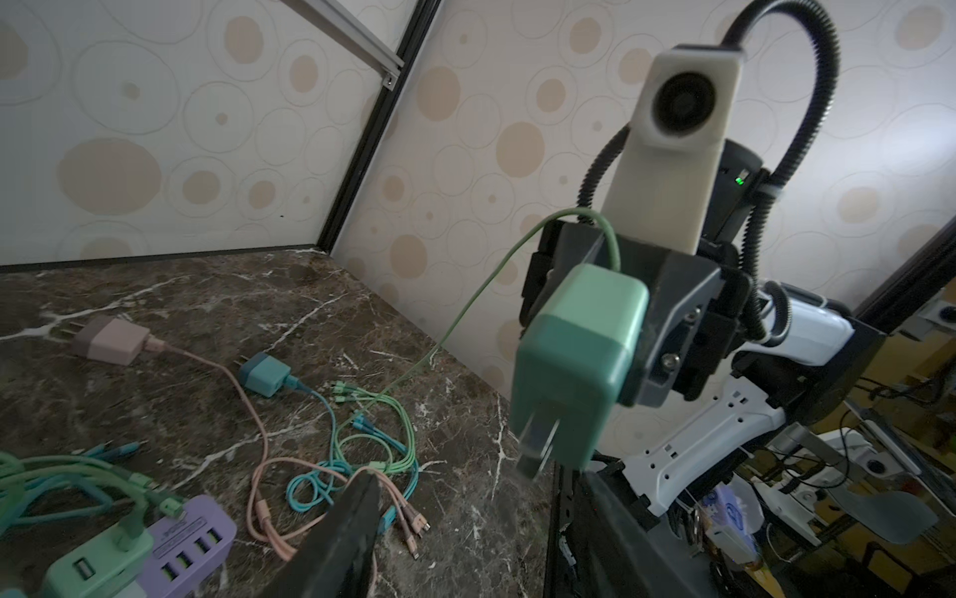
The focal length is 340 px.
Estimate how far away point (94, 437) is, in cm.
30.2
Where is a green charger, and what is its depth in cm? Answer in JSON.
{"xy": [575, 350], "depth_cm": 8.7}
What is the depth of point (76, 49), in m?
0.357
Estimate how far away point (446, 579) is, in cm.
37.4
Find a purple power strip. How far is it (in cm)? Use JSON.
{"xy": [194, 540], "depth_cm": 26.2}
